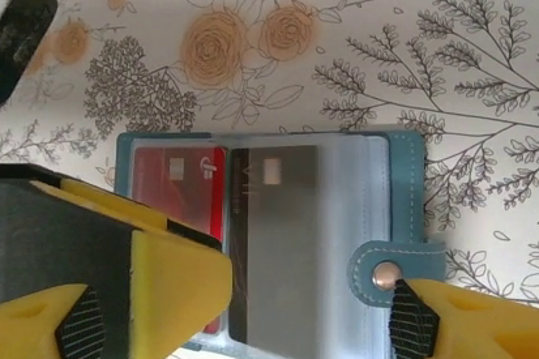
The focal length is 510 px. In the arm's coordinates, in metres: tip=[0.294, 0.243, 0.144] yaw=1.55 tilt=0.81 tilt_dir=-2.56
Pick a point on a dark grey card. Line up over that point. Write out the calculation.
Dark grey card: pixel (276, 257)
Spot straight below the gripper: (403, 255)
Gap right in the image: about -0.055 m
Gap up in the image: about -0.002 m
Image right, in the arm's axes = (cos(yaw), sin(yaw)) = (cos(1.55), sin(1.55)) = (0.021, 1.000)
Image up, in the arm's axes = (-sin(yaw), cos(yaw)) = (-1.000, 0.021)
Move = gap right * image right + gap up * image up = -0.055 * (0.021, 1.000) + (-0.002) * (-1.000, 0.021) = (0.001, -0.055) m
Target = tip + move = (0.294, 0.243) + (0.001, -0.055) = (0.295, 0.188) m
Length of the move = sqrt(0.001^2 + (-0.055)^2) = 0.055 m
Lined up before moving (within 0.02 m)? 0.055 >= 0.02, so no
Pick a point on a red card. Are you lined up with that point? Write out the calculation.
Red card: pixel (179, 191)
Spot straight below the gripper: (403, 255)
Gap right in the image: about -0.105 m
Gap up in the image: about 0.029 m
Image right, in the arm's axes = (cos(yaw), sin(yaw)) = (cos(1.55), sin(1.55)) = (0.021, 1.000)
Image up, in the arm's axes = (-sin(yaw), cos(yaw)) = (-1.000, 0.021)
Move = gap right * image right + gap up * image up = -0.105 * (0.021, 1.000) + 0.029 * (-1.000, 0.021) = (-0.031, -0.104) m
Target = tip + move = (0.294, 0.243) + (-0.031, -0.104) = (0.263, 0.139) m
Length of the move = sqrt((-0.031)^2 + (-0.104)^2) = 0.109 m
Lined up (within 0.02 m)? 0.109 >= 0.02, so no
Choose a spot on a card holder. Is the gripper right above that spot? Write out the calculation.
Card holder: pixel (343, 208)
Spot straight below the gripper: (403, 255)
Gap right in the image: about -0.022 m
Gap up in the image: about 0.019 m
Image right, in the arm's axes = (cos(yaw), sin(yaw)) = (cos(1.55), sin(1.55)) = (0.021, 1.000)
Image up, in the arm's axes = (-sin(yaw), cos(yaw)) = (-1.000, 0.021)
Move = gap right * image right + gap up * image up = -0.022 * (0.021, 1.000) + 0.019 * (-1.000, 0.021) = (-0.019, -0.022) m
Target = tip + move = (0.294, 0.243) + (-0.019, -0.022) = (0.275, 0.221) m
Length of the move = sqrt((-0.019)^2 + (-0.022)^2) = 0.029 m
Lined up (within 0.02 m)? 0.029 >= 0.02, so no
